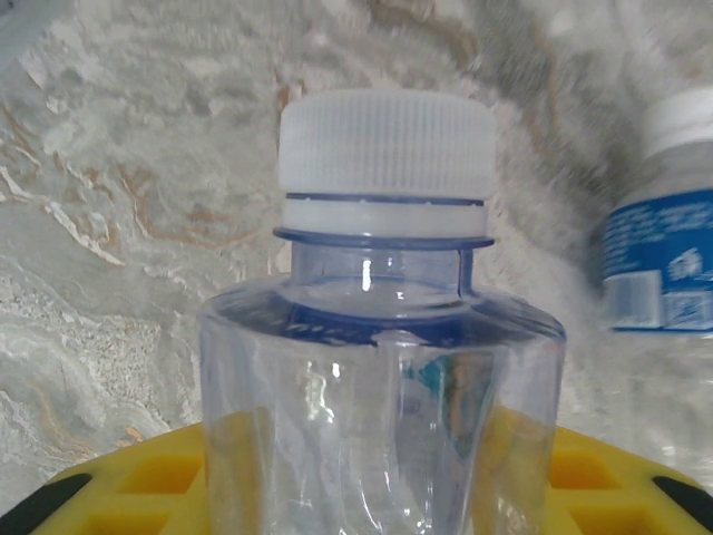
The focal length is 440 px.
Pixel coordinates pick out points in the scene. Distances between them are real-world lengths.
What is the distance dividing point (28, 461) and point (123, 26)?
0.188m

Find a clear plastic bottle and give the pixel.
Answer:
(379, 369)

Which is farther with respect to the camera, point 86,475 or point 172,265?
point 172,265

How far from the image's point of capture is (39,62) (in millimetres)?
190

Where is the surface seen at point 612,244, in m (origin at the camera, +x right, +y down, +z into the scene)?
(0.096, -0.009, 0.166)

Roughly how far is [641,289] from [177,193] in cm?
18.3

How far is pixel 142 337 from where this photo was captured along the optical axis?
179 millimetres

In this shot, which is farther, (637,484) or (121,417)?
(121,417)

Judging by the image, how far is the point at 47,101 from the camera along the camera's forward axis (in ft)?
0.618

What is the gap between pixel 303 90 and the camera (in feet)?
0.639

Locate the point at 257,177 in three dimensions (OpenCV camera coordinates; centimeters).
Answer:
(-4.5, -3.9, 18.9)

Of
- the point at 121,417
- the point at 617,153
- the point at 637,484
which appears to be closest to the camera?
the point at 637,484

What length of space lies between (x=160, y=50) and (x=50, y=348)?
0.136 m

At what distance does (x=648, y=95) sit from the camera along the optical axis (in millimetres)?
203

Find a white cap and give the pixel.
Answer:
(384, 138)

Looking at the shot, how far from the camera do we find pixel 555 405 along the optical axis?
0.179m

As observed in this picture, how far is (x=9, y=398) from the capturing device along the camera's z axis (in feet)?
0.569

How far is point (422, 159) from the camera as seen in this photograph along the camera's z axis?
69 mm

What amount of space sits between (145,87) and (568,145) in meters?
0.192
